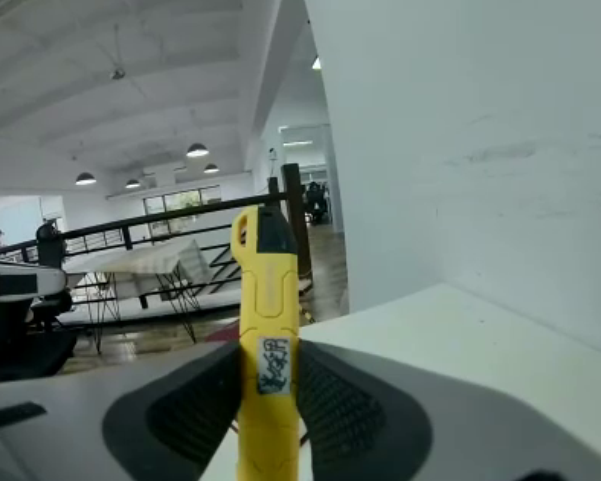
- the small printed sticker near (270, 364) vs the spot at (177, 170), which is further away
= spot at (177, 170)
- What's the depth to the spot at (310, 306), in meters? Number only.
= 2.131
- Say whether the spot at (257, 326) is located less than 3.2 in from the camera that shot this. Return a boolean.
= False
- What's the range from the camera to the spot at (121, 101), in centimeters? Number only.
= 354.0
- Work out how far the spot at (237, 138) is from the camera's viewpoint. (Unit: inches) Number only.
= 196.3
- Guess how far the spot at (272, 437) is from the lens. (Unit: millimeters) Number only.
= 93
